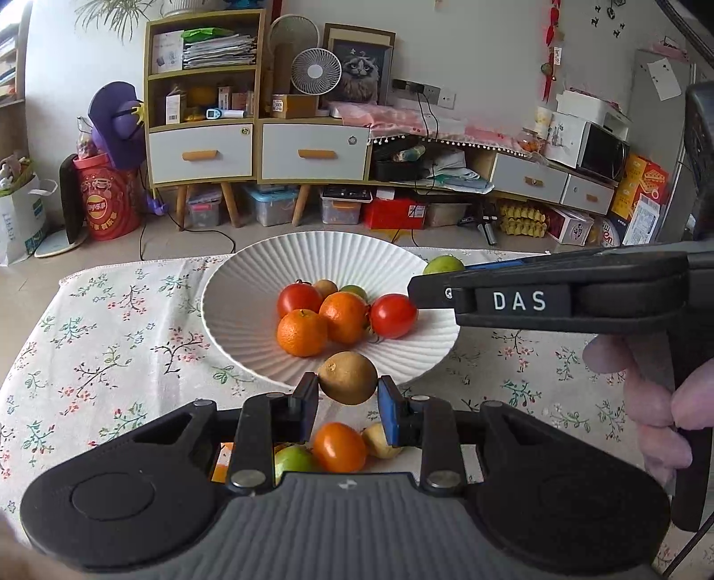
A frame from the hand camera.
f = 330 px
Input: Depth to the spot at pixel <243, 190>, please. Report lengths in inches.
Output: I'd estimate 44.9 in.
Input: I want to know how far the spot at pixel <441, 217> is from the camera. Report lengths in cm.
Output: Somewhere near 130.2 cm.
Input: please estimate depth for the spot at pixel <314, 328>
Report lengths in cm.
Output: 23.0 cm, roughly.
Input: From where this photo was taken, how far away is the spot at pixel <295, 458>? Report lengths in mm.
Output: Its depth is about 168 mm.
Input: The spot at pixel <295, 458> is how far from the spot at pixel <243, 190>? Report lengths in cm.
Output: Looks like 115.4 cm.
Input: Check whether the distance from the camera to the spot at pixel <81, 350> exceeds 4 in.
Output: yes
